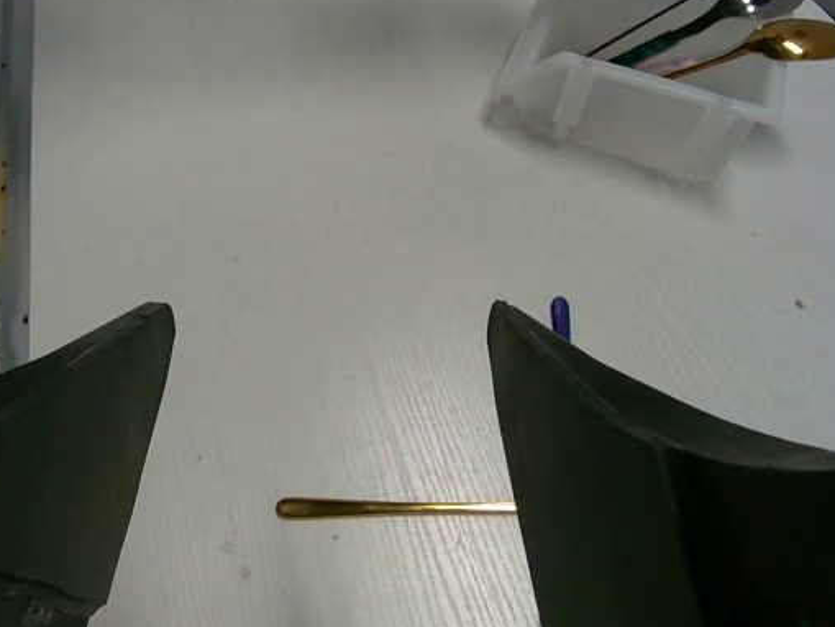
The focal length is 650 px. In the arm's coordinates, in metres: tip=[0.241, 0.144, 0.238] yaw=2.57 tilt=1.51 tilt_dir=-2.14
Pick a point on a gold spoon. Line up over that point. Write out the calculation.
Gold spoon: at (784, 41)
Where the gripper would land: (329, 533)
Gap right in the picture ≈ 0.298 m
Gap up in the picture ≈ 0.293 m
Picture right, in the arm's axes = (cos(yaw), sin(yaw)) = (cos(2.57), sin(2.57)) = (-0.841, 0.541)
Picture up, in the arm's axes = (-sin(yaw), cos(yaw)) = (-0.541, -0.841)
Move = gap right × picture right + gap up × picture up = 0.298 × (-0.841, 0.541) + 0.293 × (-0.541, -0.841) = (-0.409, -0.085) m
New position = tip + move = (0.241, 0.144) + (-0.409, -0.085) = (-0.168, 0.059) m
Distance to move = √((-0.409)² + (-0.085)²) = 0.418 m
Already lined up (within 0.02 m)? 0.418 ≥ 0.02, so no
